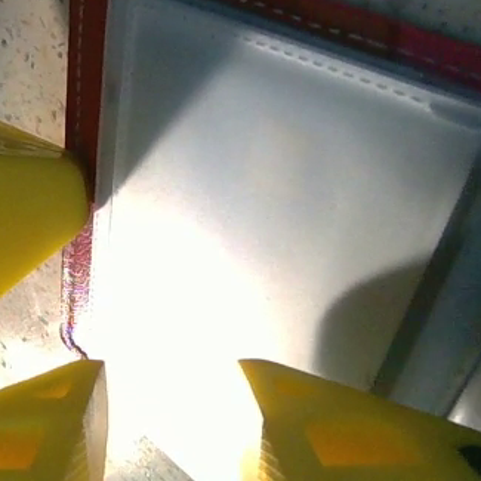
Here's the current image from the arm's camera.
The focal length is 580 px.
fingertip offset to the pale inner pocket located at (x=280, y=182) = right 1.5 cm, up 3.5 cm, forward 0.5 cm
